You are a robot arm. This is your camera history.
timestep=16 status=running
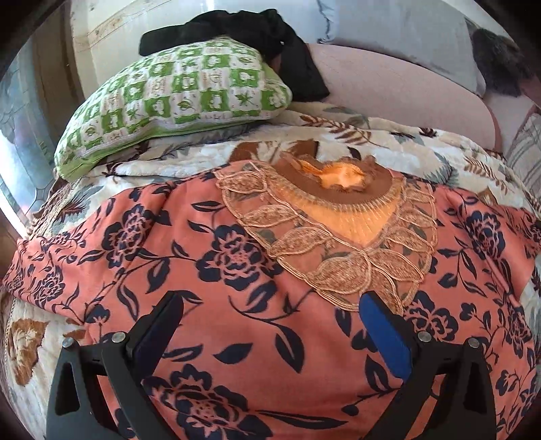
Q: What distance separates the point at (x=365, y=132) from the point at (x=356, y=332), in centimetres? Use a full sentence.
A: Measured in 3D, the distance from the point at (x=365, y=132) to the point at (x=356, y=332) is 36.1 centimeters.
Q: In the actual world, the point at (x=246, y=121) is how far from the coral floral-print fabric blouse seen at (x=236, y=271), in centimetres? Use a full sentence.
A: As the crow flies, the point at (x=246, y=121) to the coral floral-print fabric blouse seen at (x=236, y=271) is 28.8 centimeters.
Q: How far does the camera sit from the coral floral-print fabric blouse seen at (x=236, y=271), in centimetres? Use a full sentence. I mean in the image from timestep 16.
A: Looking through the camera, the coral floral-print fabric blouse seen at (x=236, y=271) is about 15.7 centimeters away.
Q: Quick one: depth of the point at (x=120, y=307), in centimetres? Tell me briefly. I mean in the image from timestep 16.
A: The depth at the point at (x=120, y=307) is 12.6 centimeters.
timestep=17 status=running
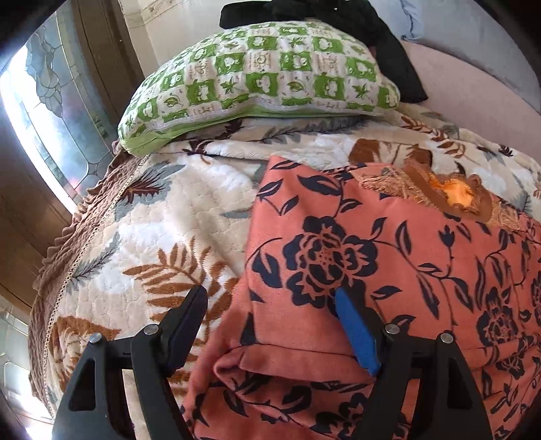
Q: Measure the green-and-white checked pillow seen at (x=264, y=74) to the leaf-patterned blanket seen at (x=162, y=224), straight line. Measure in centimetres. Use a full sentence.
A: The leaf-patterned blanket seen at (x=162, y=224) lies at a distance from the green-and-white checked pillow seen at (x=264, y=74) of about 24.2 centimeters.
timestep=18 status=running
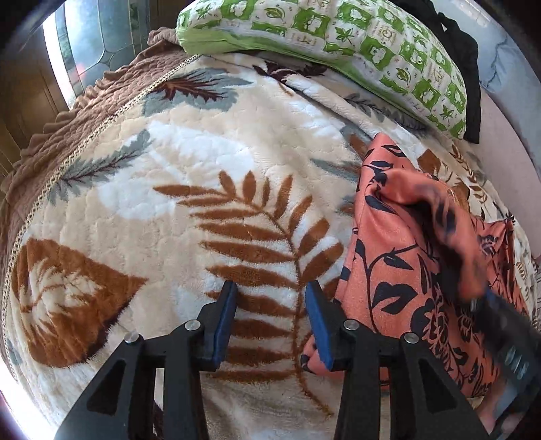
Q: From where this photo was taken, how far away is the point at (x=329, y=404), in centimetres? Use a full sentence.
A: Measured from the camera, the point at (x=329, y=404) is 9.6 centimeters away.
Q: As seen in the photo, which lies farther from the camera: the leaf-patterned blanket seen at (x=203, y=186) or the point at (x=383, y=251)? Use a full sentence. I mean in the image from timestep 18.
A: Between the leaf-patterned blanket seen at (x=203, y=186) and the point at (x=383, y=251), the more distant from the lens is the leaf-patterned blanket seen at (x=203, y=186).
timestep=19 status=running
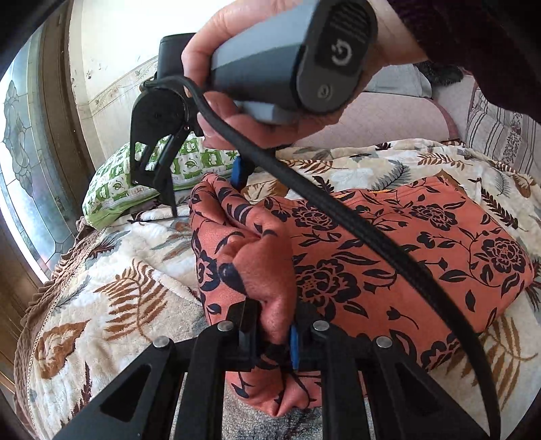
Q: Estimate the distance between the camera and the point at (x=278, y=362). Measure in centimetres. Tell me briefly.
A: The depth at the point at (x=278, y=362) is 8.7 centimeters.
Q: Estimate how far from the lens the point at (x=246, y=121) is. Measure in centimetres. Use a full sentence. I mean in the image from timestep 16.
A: The point at (x=246, y=121) lies at roughly 33.3 centimeters from the camera.
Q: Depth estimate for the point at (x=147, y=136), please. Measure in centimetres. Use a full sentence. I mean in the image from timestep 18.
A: Looking through the camera, the point at (x=147, y=136) is about 16.0 centimeters away.
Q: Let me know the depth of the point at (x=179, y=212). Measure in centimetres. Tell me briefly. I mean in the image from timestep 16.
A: The depth at the point at (x=179, y=212) is 20.1 centimeters.
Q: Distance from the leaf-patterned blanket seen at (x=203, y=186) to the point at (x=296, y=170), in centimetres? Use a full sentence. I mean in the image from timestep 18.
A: In the real scene, the point at (x=296, y=170) and the leaf-patterned blanket seen at (x=203, y=186) are separated by 7.4 centimeters, point to point.
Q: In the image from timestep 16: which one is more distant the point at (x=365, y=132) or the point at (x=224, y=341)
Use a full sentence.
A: Ranking the point at (x=365, y=132) and the point at (x=224, y=341) by depth, the farther comes out as the point at (x=365, y=132).
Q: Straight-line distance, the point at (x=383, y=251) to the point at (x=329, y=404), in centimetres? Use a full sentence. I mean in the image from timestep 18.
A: The distance of the point at (x=383, y=251) from the point at (x=329, y=404) is about 10.6 centimeters.
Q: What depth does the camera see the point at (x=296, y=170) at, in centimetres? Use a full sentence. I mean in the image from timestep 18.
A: The camera sees the point at (x=296, y=170) at a depth of 15.9 centimeters.
